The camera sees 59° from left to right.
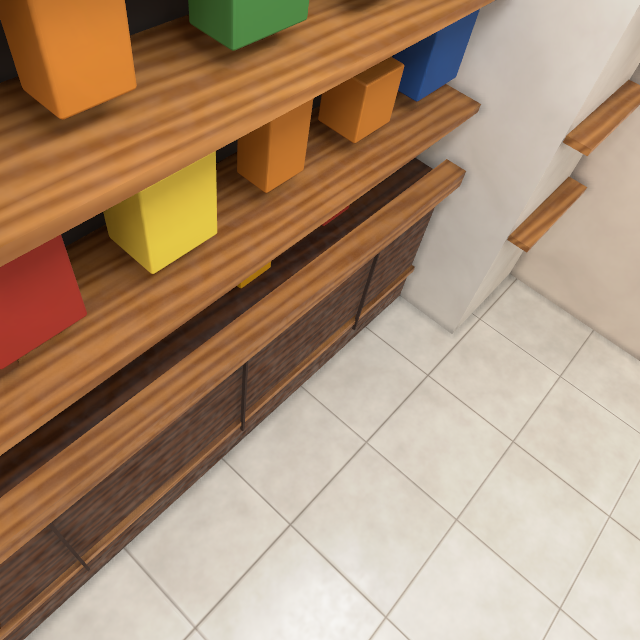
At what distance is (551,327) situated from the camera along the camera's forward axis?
3.09 m

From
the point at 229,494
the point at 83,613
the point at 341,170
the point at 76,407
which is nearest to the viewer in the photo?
the point at 76,407

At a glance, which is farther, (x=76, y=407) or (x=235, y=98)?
(x=76, y=407)

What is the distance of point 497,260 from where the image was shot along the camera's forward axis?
2.59 m

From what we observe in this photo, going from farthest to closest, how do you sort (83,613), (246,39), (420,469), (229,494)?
1. (420,469)
2. (229,494)
3. (83,613)
4. (246,39)

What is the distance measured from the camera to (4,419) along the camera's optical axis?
1.18 meters

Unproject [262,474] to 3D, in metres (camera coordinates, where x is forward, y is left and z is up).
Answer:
(2.401, 0.244, -0.655)

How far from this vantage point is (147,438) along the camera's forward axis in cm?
154.9

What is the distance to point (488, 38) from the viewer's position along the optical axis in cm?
196.7

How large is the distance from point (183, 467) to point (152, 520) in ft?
0.97

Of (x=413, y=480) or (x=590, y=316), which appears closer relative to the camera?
(x=413, y=480)

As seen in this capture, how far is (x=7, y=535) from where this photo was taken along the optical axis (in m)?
1.31

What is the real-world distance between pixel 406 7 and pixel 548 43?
0.64 metres

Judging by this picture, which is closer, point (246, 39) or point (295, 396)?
point (246, 39)

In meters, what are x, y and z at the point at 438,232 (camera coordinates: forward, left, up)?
(2.633, -0.551, 0.407)

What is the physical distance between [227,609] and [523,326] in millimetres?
2028

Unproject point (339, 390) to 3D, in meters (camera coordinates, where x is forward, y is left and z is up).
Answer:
(2.688, -0.093, -0.334)

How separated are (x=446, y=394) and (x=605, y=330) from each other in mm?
1032

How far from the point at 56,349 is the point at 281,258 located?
0.92 m

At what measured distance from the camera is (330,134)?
6.212ft

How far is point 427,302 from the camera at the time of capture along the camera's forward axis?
296.2 cm

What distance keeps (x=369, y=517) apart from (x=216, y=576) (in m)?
0.65

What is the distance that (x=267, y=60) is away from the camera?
124.8cm
